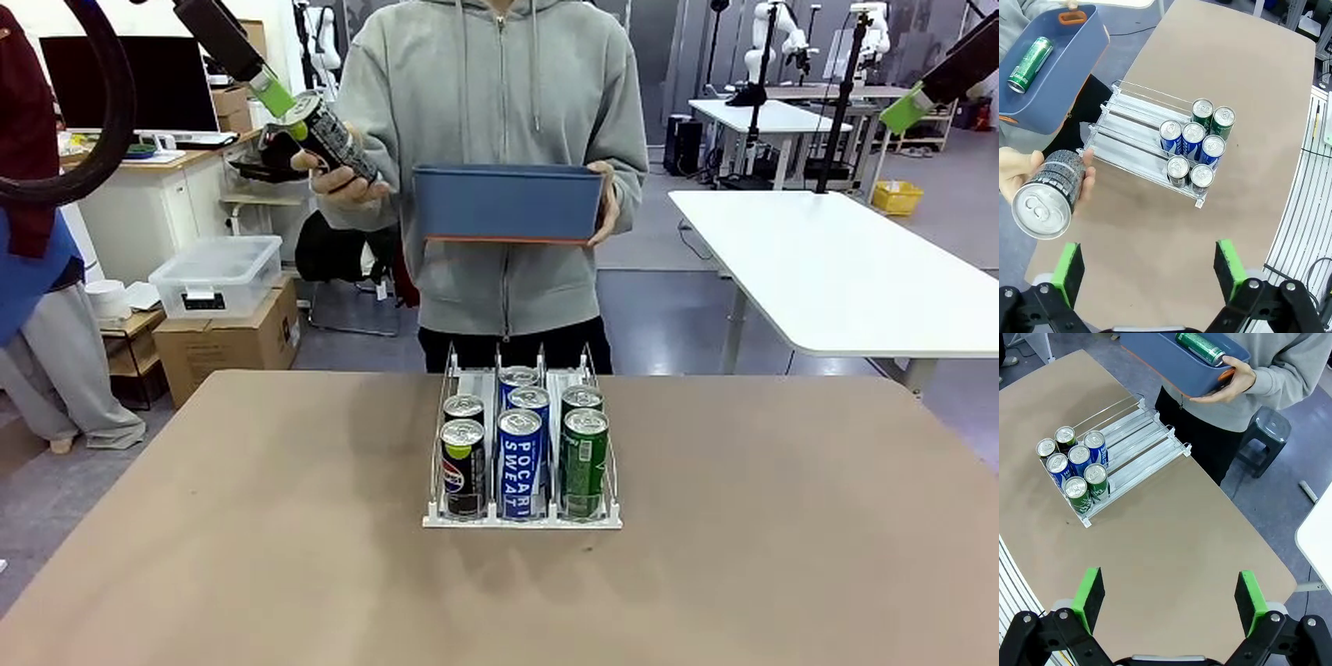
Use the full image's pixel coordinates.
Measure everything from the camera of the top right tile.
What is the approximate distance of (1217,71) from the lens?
75.6 cm

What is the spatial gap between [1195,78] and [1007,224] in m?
1.64

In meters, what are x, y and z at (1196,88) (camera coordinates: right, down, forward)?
(0.097, -0.240, 0.742)

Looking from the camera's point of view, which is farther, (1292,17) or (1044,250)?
(1292,17)

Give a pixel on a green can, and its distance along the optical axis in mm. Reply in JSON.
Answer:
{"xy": [1030, 64], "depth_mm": 458}

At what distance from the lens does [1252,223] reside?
0.62 meters

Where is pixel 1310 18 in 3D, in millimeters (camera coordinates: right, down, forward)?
(1233, -1225, 1568)

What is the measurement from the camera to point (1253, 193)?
646 millimetres

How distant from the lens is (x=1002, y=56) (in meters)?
0.45

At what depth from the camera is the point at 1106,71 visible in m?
1.87

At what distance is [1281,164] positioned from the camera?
26.09 inches

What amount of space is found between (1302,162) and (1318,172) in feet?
0.25

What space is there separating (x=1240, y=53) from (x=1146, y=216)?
62.0cm

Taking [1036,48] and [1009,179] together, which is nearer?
[1009,179]

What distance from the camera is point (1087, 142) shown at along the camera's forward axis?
2.322 feet

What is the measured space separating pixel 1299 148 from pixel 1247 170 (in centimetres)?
18.7

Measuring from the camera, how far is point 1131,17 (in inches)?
79.46

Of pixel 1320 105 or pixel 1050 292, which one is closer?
pixel 1050 292
